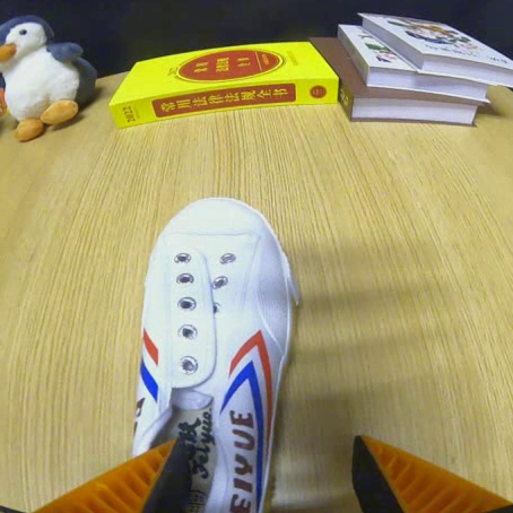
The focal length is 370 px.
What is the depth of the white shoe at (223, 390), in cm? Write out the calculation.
True size ≈ 6.7 cm
Opposite edges: (138, 384), (279, 395)
Size in pixels = √((279 - 138)² + (395 - 384)²) = 141 px
Distance from the camera = focal length × true size / size in pixels = 370 × 6.7 / 141 = 17.6 cm
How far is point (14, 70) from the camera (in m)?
0.311
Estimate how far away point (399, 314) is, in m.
0.231
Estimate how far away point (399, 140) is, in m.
0.322
